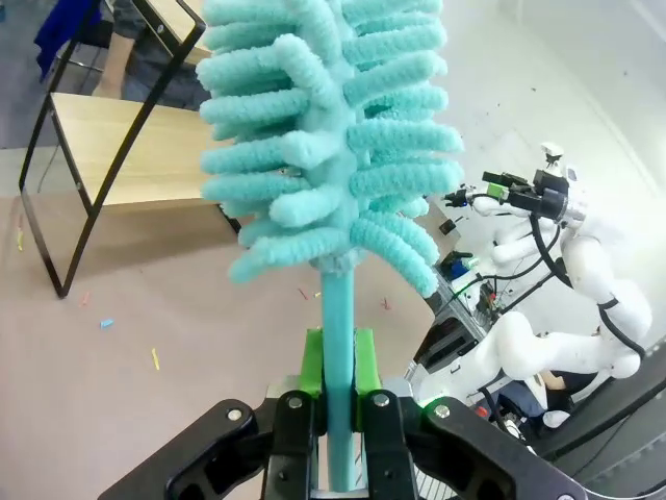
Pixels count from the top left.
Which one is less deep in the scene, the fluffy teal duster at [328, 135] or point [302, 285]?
fluffy teal duster at [328, 135]
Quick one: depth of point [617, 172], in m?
2.65
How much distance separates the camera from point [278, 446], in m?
0.09
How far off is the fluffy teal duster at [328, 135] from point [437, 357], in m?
2.47
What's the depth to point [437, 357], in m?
2.36
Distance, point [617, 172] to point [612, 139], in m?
0.30
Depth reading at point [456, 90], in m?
3.22
